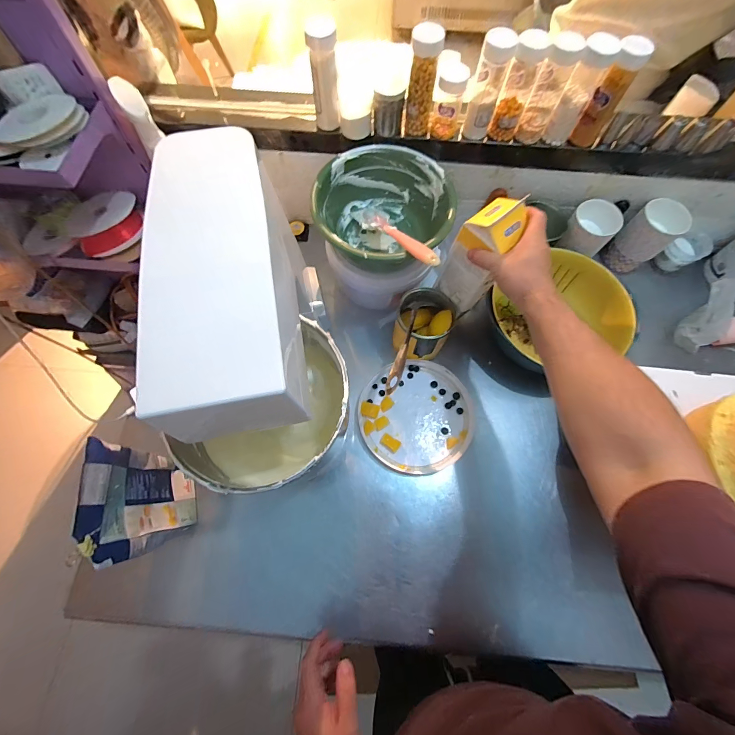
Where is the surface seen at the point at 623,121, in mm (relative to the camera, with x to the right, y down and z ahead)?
(416, -400, 556)

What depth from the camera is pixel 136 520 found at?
450 mm

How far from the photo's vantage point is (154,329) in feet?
1.019

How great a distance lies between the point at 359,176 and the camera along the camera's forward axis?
0.616 meters

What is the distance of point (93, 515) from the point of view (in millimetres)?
378

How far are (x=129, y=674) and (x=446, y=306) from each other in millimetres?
1455

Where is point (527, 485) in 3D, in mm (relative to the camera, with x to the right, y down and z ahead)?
(273, 202, 583)

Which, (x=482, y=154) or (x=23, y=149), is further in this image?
(x=482, y=154)

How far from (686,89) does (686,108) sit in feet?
0.126

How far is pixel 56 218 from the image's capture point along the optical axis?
2.312ft

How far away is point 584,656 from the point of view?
502mm

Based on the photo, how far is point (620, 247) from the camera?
0.707 m

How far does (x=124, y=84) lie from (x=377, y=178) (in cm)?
40.7

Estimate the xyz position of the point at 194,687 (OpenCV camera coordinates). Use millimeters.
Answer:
(-546, 1009, 1078)

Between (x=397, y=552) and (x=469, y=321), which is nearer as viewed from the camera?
(x=397, y=552)

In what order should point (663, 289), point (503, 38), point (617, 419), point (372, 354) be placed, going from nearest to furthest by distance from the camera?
point (617, 419)
point (503, 38)
point (372, 354)
point (663, 289)

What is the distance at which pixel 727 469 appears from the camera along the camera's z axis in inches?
15.65

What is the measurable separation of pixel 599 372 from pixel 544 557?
37.1 cm

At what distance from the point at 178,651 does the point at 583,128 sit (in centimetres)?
170.4

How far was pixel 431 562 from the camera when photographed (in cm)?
54.3

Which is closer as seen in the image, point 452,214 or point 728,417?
point 728,417

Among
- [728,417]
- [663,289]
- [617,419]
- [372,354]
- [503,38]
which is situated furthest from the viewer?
[663,289]

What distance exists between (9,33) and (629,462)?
900mm
